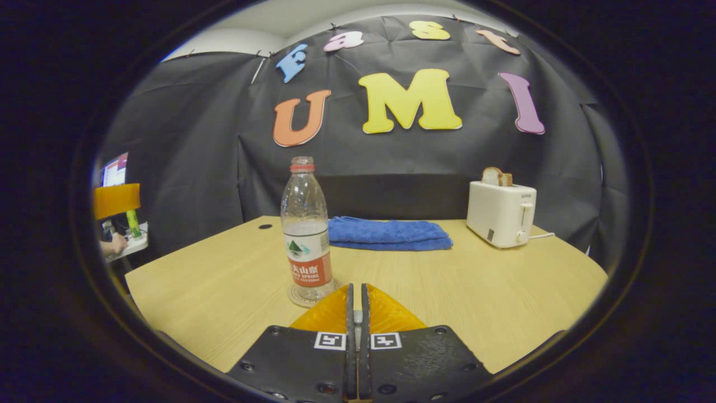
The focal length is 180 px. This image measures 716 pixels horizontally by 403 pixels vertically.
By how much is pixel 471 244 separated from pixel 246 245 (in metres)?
0.613

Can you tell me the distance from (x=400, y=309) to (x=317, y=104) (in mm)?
828

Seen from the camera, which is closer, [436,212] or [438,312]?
[438,312]

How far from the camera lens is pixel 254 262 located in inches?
13.31

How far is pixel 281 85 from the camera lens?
716mm

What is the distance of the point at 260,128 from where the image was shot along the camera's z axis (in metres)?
0.746

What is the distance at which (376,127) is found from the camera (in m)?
0.576

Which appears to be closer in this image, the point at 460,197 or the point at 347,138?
the point at 460,197

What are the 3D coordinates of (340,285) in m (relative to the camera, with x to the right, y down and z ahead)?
(-0.032, 0.150, 0.267)

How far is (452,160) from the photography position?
499 mm

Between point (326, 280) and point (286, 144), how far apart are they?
0.710 meters

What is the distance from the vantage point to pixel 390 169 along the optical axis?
0.578m

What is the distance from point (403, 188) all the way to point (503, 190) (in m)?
0.330

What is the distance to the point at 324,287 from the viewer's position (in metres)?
0.225

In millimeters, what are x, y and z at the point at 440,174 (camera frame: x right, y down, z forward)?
(256, -111, 522)

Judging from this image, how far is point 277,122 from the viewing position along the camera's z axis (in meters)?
0.726

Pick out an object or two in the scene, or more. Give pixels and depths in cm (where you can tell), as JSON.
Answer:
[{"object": "coaster", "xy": [295, 297], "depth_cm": 22.7}, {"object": "water bottle", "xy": [306, 234]}, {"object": "wooden table", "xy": [475, 302], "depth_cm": 18.2}, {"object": "white toaster", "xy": [502, 215], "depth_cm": 30.7}, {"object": "folded blue towel", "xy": [389, 232], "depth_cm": 45.2}]

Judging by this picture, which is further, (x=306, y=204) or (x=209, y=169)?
(x=209, y=169)
